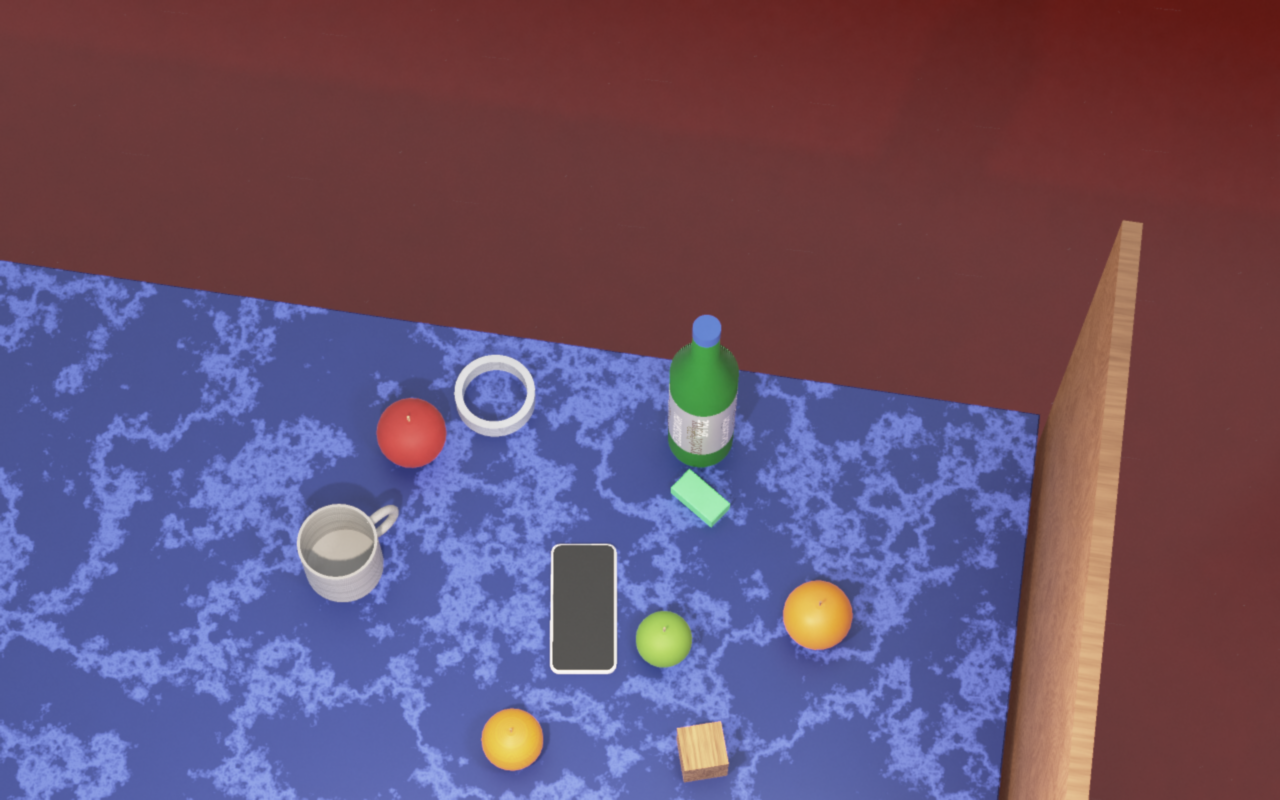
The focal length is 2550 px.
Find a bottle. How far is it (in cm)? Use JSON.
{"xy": [702, 397], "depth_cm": 276.8}
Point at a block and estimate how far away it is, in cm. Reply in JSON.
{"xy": [700, 498], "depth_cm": 290.9}
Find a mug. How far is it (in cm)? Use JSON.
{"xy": [343, 550], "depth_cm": 290.0}
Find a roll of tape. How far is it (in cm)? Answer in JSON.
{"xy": [489, 366], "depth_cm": 298.2}
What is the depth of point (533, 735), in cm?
276.3
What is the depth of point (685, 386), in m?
2.766
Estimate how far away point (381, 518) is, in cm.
285.3
